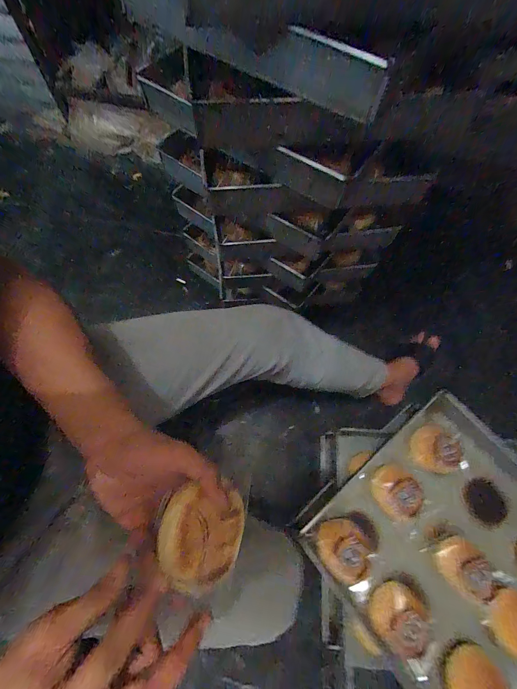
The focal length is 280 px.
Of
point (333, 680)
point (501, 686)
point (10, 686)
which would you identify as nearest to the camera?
point (10, 686)

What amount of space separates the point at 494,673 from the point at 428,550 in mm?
179

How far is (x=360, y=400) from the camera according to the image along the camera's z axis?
2.571 feet

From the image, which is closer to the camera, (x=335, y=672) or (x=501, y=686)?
(x=501, y=686)

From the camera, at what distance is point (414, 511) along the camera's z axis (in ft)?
1.671

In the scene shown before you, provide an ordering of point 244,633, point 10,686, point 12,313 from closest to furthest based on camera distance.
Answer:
point 10,686
point 12,313
point 244,633

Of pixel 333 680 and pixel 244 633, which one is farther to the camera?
pixel 333 680

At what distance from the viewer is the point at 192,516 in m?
0.258

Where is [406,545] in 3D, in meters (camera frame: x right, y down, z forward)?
(0.266, 0.361, 0.507)

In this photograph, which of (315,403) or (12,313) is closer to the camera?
(12,313)

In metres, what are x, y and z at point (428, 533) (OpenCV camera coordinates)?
(0.308, 0.342, 0.511)

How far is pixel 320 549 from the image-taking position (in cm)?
48.1

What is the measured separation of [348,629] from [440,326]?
0.653 metres

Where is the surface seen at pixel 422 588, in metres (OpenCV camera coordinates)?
(0.280, 0.415, 0.480)

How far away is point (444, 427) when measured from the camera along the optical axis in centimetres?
59.9

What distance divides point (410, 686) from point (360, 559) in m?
0.206

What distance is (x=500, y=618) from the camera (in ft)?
1.550

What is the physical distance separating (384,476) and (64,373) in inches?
21.71

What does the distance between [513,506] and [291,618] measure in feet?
1.522

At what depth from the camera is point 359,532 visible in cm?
50.3

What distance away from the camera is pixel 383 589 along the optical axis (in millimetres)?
477

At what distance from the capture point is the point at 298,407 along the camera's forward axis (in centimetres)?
80.1

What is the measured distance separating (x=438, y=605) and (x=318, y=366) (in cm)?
44.5
